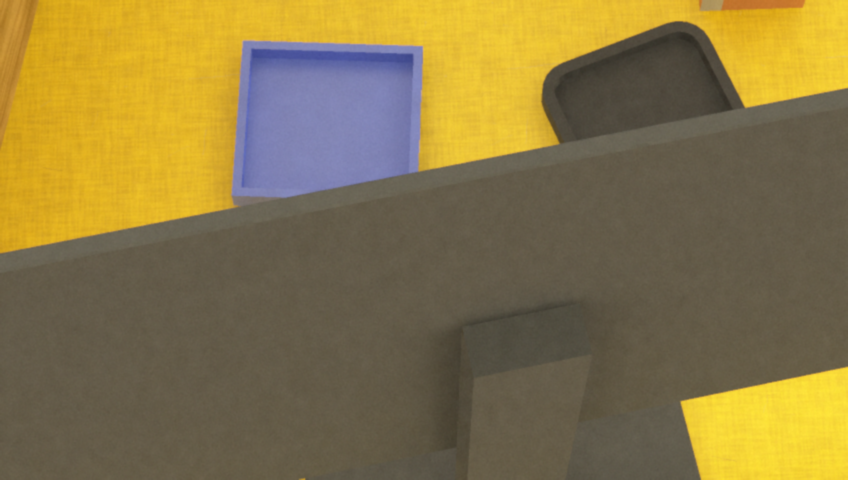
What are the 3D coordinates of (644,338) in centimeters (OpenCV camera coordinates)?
(10.8, 4.8, 110.6)

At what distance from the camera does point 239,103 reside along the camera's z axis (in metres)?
1.359

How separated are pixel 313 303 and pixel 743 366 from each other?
1.032 feet

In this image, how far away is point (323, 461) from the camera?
1186 millimetres

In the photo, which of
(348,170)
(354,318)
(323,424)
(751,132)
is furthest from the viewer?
(348,170)

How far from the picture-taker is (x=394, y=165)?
135.7cm

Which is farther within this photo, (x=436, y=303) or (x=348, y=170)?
(x=348, y=170)

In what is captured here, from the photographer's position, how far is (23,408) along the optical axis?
1008mm

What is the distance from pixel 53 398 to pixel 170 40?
43.3cm

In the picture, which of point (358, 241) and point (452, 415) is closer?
point (358, 241)

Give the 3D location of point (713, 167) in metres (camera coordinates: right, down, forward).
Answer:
(0.117, -0.029, 0.913)

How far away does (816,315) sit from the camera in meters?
1.131

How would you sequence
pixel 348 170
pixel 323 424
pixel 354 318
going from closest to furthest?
pixel 354 318, pixel 323 424, pixel 348 170

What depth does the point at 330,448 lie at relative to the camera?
116.7cm

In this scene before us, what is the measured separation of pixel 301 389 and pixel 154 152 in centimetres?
33.9

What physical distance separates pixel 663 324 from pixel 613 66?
32.5 cm

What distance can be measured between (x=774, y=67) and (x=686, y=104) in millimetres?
61

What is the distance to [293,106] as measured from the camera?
137.2 cm

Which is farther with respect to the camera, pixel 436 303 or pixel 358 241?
pixel 436 303

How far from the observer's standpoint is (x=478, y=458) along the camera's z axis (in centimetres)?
114.5

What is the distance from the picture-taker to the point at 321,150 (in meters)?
1.361

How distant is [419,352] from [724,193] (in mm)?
183

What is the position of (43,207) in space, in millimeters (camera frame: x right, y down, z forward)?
(-228, -19, 1351)
